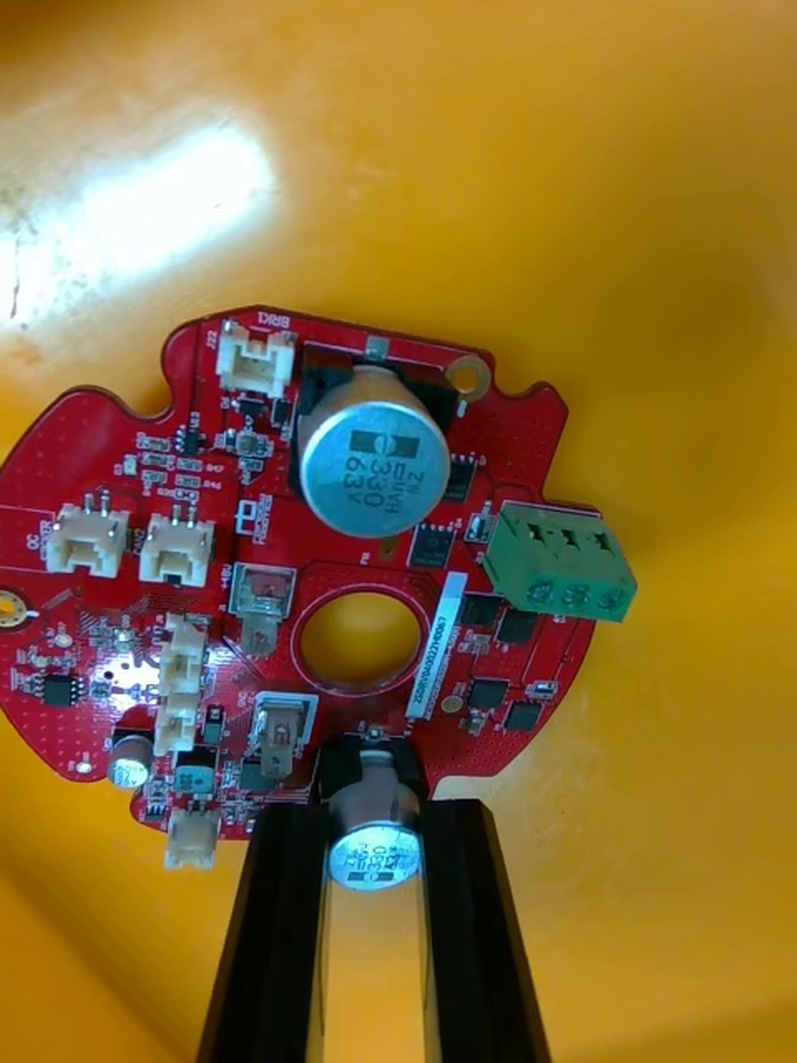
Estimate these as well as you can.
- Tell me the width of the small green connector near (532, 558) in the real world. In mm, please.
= 19
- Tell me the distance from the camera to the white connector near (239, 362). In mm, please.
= 76
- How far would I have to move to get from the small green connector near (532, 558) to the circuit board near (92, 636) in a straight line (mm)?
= 61
